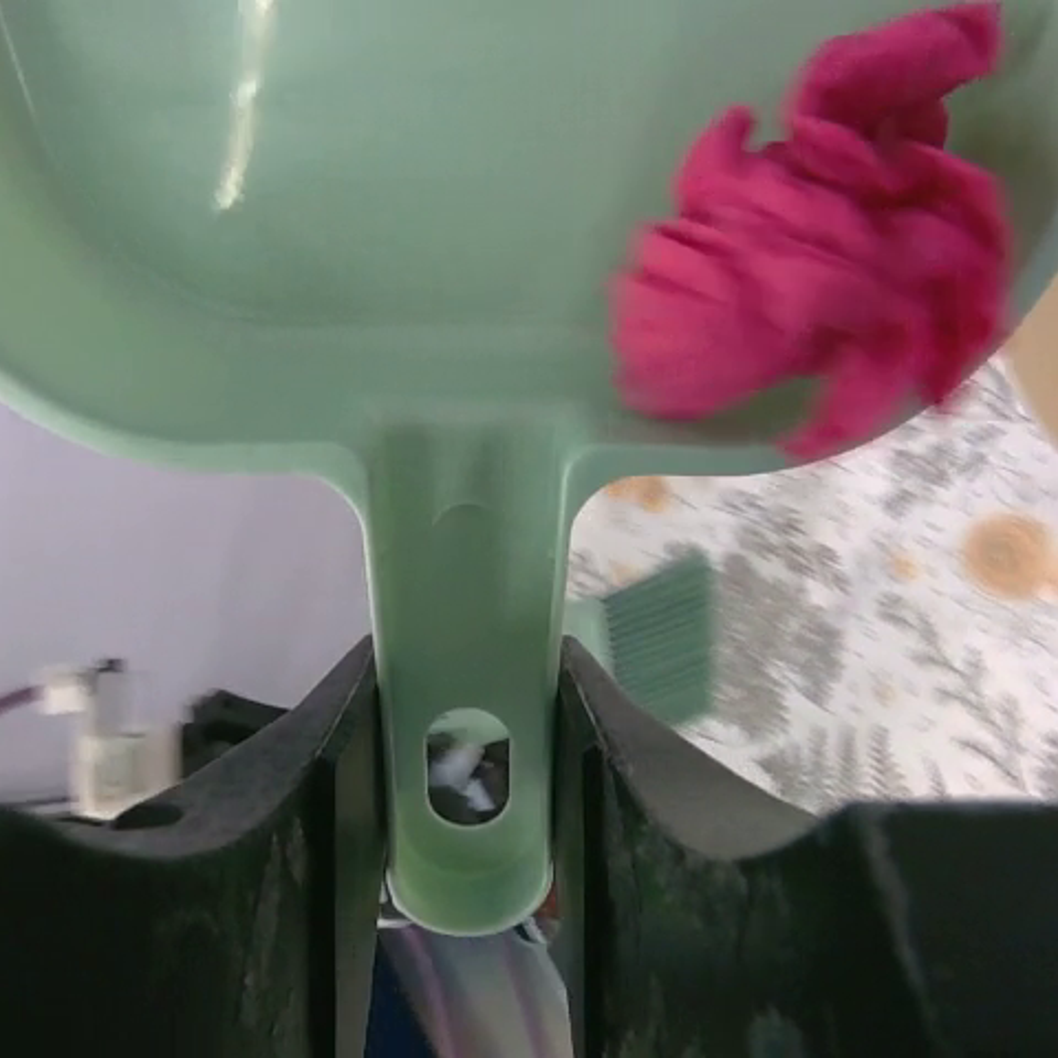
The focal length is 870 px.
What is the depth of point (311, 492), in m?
0.772
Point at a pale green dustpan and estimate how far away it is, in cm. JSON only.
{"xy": [307, 236], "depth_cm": 11.8}
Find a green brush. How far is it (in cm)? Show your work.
Position in the image: (646, 629)
Edge pixels: (632, 584), (686, 721)
Apparent span = √((686 - 632)² + (721 - 584)²) = 147 px
True span ≈ 10.1 cm
Depth = focal length · true span / apparent span = 870 · 10.1 / 147 = 59.8 cm
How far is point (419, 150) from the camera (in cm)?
11.5
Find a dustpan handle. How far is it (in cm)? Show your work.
Position in the image: (463, 527)
Edge pixels: (380, 676), (556, 676)
Apparent span = 556 - 380 = 176 px
True span ≈ 2.4 cm
Depth = focal length · true span / apparent span = 870 · 2.4 / 176 = 11.9 cm
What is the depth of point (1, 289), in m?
0.104
